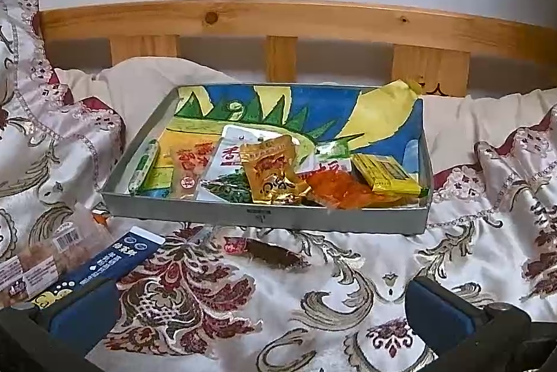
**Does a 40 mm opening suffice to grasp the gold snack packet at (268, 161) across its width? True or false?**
false

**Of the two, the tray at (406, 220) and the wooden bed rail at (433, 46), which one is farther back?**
the wooden bed rail

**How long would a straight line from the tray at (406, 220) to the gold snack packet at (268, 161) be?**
166 mm

